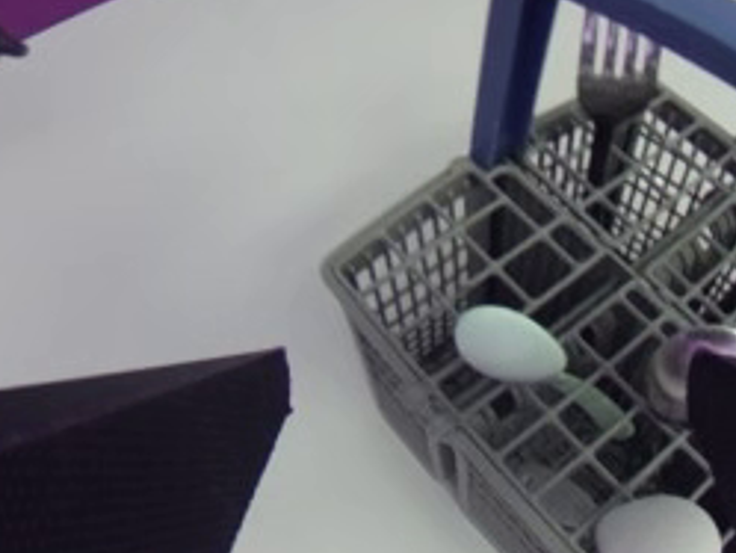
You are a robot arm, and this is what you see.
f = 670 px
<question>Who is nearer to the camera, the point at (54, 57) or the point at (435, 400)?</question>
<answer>point at (435, 400)</answer>
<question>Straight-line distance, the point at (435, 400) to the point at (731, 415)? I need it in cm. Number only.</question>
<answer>10.2</answer>
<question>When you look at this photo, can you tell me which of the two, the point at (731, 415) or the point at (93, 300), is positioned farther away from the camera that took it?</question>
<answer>point at (93, 300)</answer>
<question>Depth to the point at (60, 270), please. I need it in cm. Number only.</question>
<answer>37.0</answer>
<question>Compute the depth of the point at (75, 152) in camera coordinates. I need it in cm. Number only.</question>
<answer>42.0</answer>
